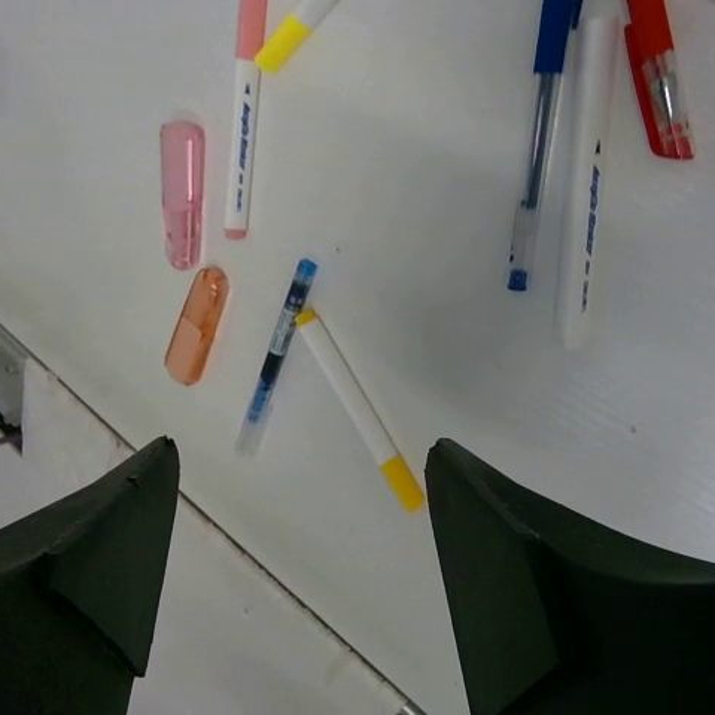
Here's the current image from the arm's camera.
Based on the photo, the length of the pink highlighter near (180, 137) is estimated at 9 cm.
In camera coordinates, the pink-capped pen near (250, 36) has a depth of 29 cm.
Depth-wise, of the pink highlighter near (180, 137) and the orange highlighter near (188, 353), the nearer is the pink highlighter.
